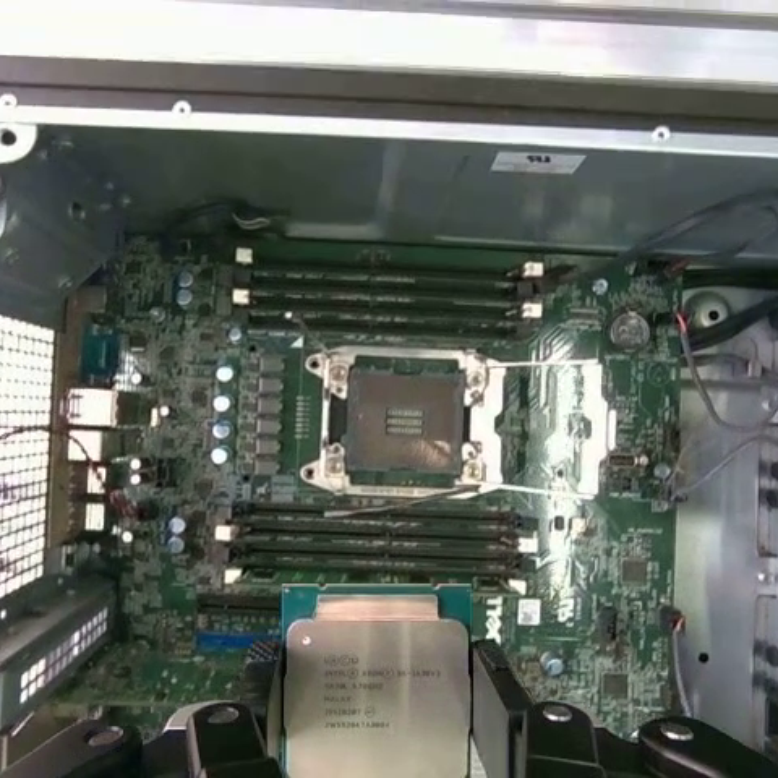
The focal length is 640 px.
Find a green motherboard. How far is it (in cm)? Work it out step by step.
Position in the image: (380, 414)
Edges: (123, 481), (664, 495)
Size in pixels = sqrt((664 - 123)^2 + (495 - 481)^2) = 541 px
Physical size: about 27.6 cm
Distance from the camera = focal length * physical size / size in pixels = 640 * 27.6 / 541 = 32.7 cm
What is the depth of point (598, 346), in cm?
33.2
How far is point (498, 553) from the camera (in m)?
0.322
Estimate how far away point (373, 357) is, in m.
0.329
